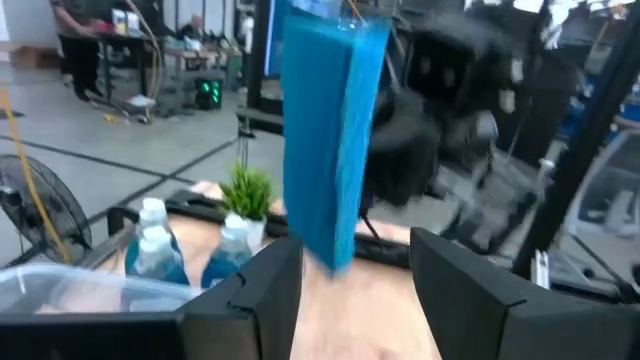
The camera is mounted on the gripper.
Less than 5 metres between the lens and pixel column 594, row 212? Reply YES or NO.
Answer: YES
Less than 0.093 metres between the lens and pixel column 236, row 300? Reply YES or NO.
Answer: YES
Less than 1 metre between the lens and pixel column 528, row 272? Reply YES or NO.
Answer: YES
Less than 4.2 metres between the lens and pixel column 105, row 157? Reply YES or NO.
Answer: YES
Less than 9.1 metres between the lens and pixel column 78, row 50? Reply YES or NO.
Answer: YES
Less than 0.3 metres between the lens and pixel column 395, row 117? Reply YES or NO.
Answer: YES
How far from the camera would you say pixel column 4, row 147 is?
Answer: 2.82 metres
